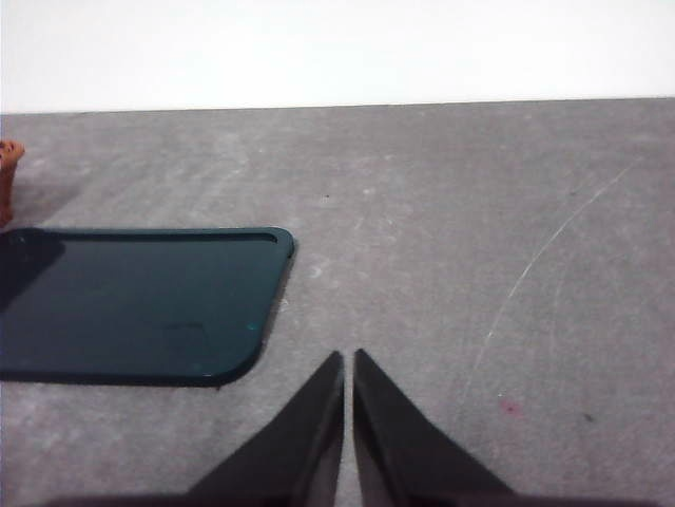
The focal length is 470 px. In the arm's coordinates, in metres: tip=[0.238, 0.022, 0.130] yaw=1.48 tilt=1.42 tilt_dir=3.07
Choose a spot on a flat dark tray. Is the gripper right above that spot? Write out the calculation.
Flat dark tray: pixel (137, 306)
Spot straight below the gripper: below the picture
Gap right in the picture ~ -0.157 m
Gap up in the picture ~ 0.173 m
Picture right, in the arm's axes = (cos(yaw), sin(yaw)) = (cos(1.48), sin(1.48)) = (0.091, 0.996)
Picture up, in the arm's axes = (-sin(yaw), cos(yaw)) = (-0.996, 0.091)
Move = gap right * picture right + gap up * picture up = -0.157 * (0.091, 0.996) + 0.173 * (-0.996, 0.091) = (-0.187, -0.141) m
Target = tip + move = (0.238, 0.022) + (-0.187, -0.141) = (0.051, -0.119) m
Distance to move = sqrt((-0.187)**2 + (-0.141)**2) = 0.234 m
Lined up (within 0.02 m)? 0.234 >= 0.02, so no
